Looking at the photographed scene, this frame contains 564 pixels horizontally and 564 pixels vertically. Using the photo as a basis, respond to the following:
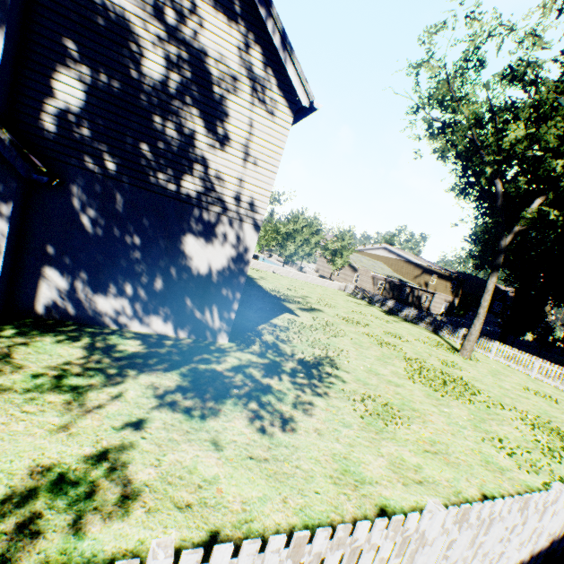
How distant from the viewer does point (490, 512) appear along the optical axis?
310 centimetres

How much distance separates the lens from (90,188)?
21.0 feet

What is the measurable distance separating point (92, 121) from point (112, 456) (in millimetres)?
6476

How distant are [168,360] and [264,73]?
734cm

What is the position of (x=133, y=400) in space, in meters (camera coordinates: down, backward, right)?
(2.00, -4.82, -2.51)

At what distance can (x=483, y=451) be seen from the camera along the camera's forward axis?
6.80 meters

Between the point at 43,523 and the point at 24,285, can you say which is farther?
the point at 24,285

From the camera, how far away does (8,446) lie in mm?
3373

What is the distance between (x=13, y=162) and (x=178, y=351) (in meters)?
4.93

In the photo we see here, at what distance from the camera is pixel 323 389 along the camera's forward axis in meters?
7.41

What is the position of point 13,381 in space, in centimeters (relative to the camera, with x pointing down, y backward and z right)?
(154, -440, -416)

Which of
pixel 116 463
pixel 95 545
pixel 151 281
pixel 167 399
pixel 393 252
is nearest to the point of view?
pixel 95 545

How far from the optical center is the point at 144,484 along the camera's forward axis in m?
3.44

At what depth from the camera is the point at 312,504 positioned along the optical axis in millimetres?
3892

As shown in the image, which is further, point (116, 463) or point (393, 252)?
point (393, 252)

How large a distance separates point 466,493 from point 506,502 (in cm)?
250

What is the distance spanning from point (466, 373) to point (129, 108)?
16.6m

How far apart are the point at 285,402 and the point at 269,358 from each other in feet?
7.13

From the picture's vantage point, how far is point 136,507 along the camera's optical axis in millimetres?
3154

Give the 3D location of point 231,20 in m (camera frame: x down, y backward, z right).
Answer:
(-6.05, -6.67, -1.17)

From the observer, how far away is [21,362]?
16.0ft

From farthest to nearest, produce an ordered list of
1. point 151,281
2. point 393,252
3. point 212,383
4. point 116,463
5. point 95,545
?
point 393,252 > point 151,281 > point 212,383 > point 116,463 > point 95,545

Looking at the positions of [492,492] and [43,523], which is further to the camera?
[492,492]
